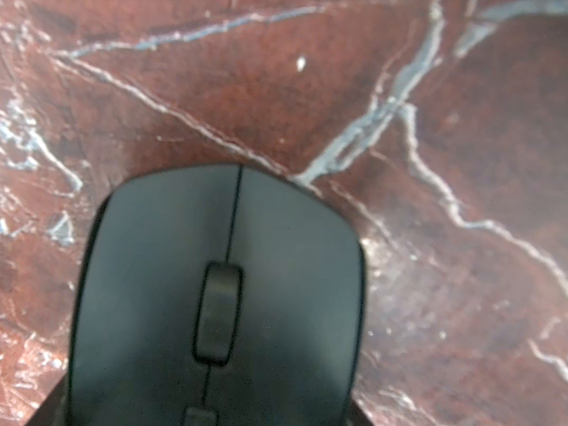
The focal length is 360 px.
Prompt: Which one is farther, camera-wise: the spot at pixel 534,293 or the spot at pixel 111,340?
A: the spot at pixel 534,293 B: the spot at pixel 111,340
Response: A

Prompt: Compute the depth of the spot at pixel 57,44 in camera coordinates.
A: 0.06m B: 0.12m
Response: A

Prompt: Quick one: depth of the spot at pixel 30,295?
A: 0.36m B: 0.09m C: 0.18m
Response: B

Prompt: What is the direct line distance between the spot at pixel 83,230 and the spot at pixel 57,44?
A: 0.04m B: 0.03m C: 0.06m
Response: A

